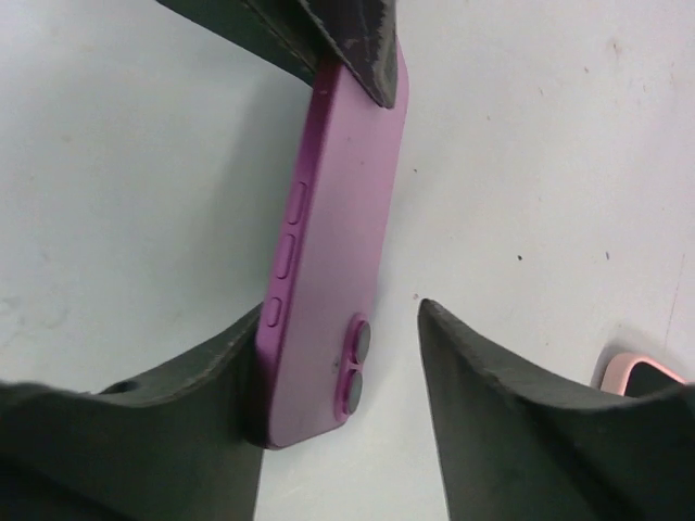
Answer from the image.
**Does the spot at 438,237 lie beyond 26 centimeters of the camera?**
no

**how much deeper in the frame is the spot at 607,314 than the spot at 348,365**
9.0 centimeters

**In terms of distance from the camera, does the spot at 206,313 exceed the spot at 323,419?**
yes

